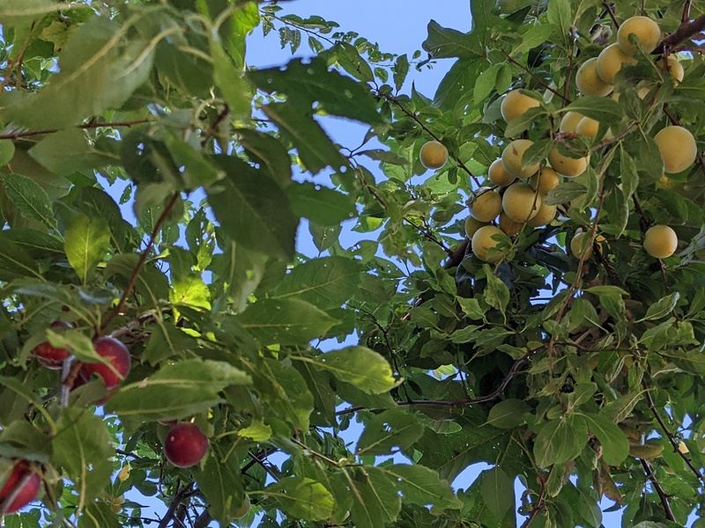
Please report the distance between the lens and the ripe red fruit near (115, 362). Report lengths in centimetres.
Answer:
56.1 cm
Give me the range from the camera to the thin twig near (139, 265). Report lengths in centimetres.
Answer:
55.2 cm
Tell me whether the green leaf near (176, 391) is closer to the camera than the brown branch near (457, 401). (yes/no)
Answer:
yes
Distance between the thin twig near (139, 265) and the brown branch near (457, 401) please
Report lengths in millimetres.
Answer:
496 mm
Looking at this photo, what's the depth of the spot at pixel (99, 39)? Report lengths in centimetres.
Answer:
49.3 cm
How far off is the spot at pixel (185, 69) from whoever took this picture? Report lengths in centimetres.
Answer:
50.2 cm
